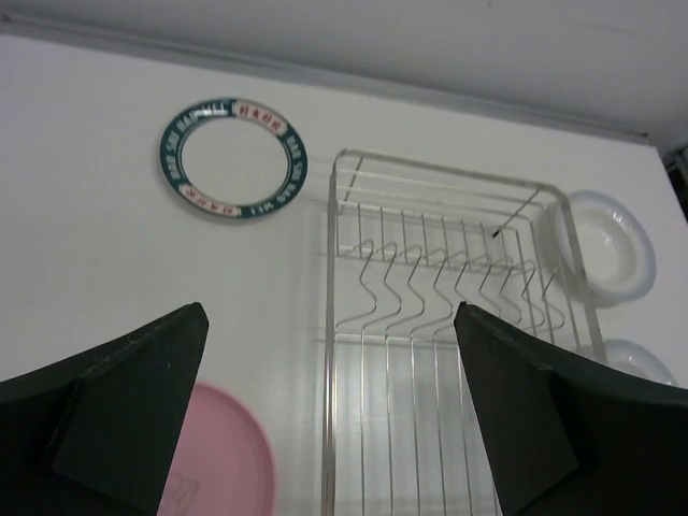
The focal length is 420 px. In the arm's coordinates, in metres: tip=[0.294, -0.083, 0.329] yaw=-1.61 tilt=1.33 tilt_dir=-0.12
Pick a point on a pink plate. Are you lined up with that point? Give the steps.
Pink plate: pixel (220, 475)
Going straight down, the gripper lands at: (248, 407)
Error right in the picture ≈ -0.020 m
Error up in the picture ≈ -0.062 m
Picture right, in the arm's axes = (cos(yaw), sin(yaw)) = (cos(-1.61), sin(-1.61)) = (-0.039, -0.999)
Picture up, in the arm's axes = (-sin(yaw), cos(yaw)) = (0.999, -0.039)
Move = error right * picture right + error up * picture up = -0.020 * (-0.039, -0.999) + (-0.062) * (0.999, -0.039) = (-0.061, 0.022) m
New position = tip + move = (0.294, -0.083) + (-0.061, 0.022) = (0.233, -0.061) m
Distance to move = sqrt((-0.061)^2 + 0.022^2) = 0.065 m
Lined up (within 0.02 m)? 0.065 >= 0.02, so no
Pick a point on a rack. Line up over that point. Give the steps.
Rack: pixel (426, 237)
Going straight down, the gripper lands at: (248, 407)
Error right in the picture ≈ 0.220 m
Error up in the picture ≈ 0.228 m
Picture right, in the arm's axes = (cos(yaw), sin(yaw)) = (cos(-1.61), sin(-1.61)) = (-0.039, -0.999)
Picture up, in the arm's axes = (-sin(yaw), cos(yaw)) = (0.999, -0.039)
Move = error right * picture right + error up * picture up = 0.220 * (-0.039, -0.999) + 0.228 * (0.999, -0.039) = (0.219, -0.229) m
New position = tip + move = (0.294, -0.083) + (0.219, -0.229) = (0.513, -0.312) m
Distance to move = sqrt(0.219^2 + (-0.229)^2) = 0.317 m
Lined up before moving (within 0.02 m)? 0.317 >= 0.02, so no
